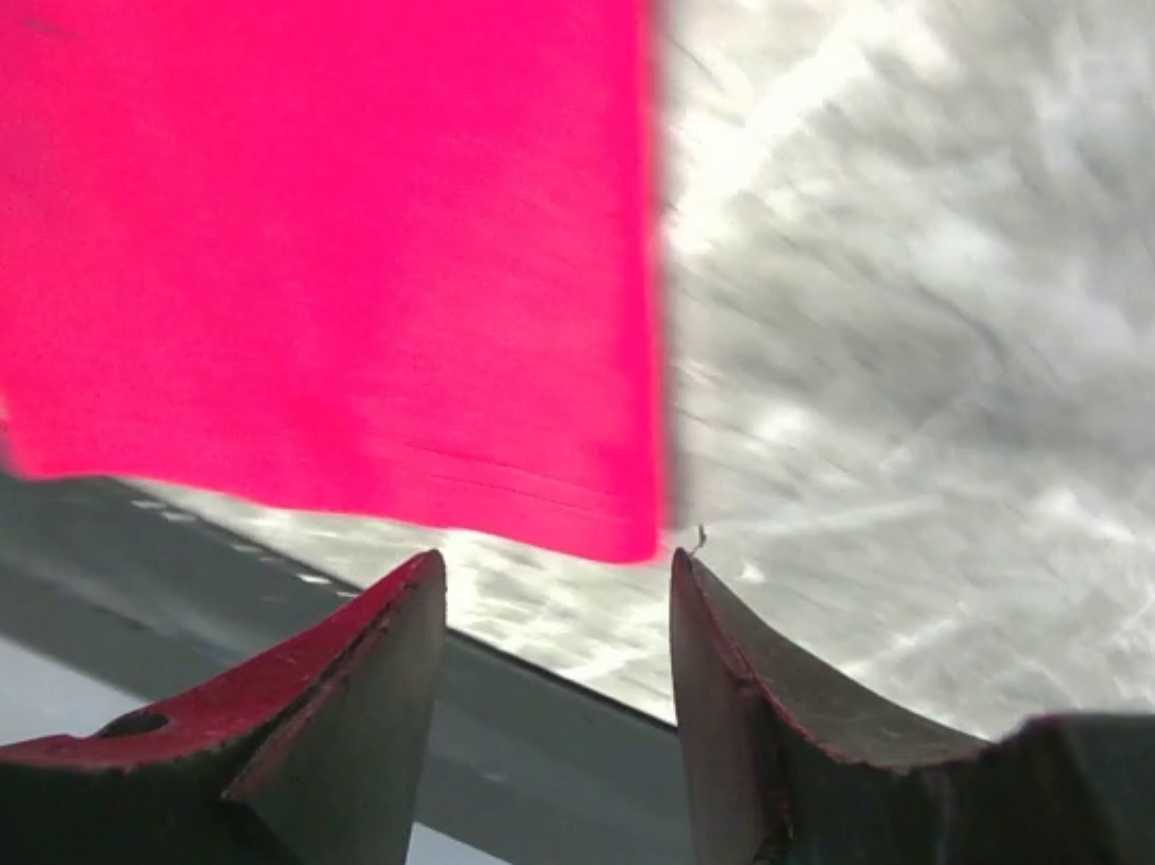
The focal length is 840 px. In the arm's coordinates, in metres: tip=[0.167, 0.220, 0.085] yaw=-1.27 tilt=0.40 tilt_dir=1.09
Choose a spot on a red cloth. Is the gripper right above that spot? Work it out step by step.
Red cloth: at (290, 231)
Where the gripper would land: (651, 386)
Error right in the picture ≈ -0.093 m
Error up in the picture ≈ 0.032 m
Picture right, in the arm's axes = (cos(yaw), sin(yaw)) = (cos(-1.27), sin(-1.27)) = (0.296, -0.955)
Picture up, in the arm's axes = (-sin(yaw), cos(yaw)) = (0.955, 0.296)
Move = error right · picture right + error up · picture up = -0.093 · (0.296, -0.955) + 0.032 · (0.955, 0.296) = (0.003, 0.098) m
Target = tip + move = (0.167, 0.220) + (0.003, 0.098) = (0.170, 0.318) m
Distance to move = √(0.003² + 0.098²) = 0.098 m
Lined up (within 0.02 m)? 0.098 ≥ 0.02, so no
